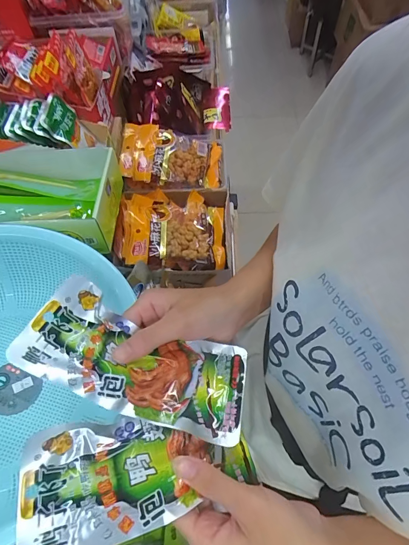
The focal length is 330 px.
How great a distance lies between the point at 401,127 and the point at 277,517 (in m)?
0.269

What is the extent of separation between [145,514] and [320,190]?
279 millimetres

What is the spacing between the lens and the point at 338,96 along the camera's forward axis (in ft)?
0.800

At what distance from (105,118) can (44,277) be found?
0.305 meters

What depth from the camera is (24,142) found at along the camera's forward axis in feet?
1.556

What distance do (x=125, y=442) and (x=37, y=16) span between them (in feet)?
2.429

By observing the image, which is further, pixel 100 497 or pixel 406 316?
pixel 100 497

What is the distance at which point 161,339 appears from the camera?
0.275 metres

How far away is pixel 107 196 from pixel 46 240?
9.9 cm

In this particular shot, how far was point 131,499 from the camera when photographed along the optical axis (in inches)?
9.18

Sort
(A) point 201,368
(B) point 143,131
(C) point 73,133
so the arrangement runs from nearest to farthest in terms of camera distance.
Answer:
(A) point 201,368, (C) point 73,133, (B) point 143,131

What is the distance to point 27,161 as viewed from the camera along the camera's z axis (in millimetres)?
499

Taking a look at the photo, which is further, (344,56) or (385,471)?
(344,56)

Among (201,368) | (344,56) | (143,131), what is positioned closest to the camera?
(201,368)

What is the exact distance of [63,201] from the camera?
0.455 meters

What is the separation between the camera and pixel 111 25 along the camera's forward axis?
64.8cm

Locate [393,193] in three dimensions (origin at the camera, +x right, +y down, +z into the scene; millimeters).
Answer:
(116, -49, 204)

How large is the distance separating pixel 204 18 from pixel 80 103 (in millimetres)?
759

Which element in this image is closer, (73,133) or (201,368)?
(201,368)

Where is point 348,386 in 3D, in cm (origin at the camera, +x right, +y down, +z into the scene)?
(10.9, 8.6, 25.1)

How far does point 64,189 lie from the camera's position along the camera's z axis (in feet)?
1.587

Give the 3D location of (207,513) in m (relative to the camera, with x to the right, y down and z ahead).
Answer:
(0.002, 0.182, 0.250)

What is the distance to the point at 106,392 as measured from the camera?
0.834 ft
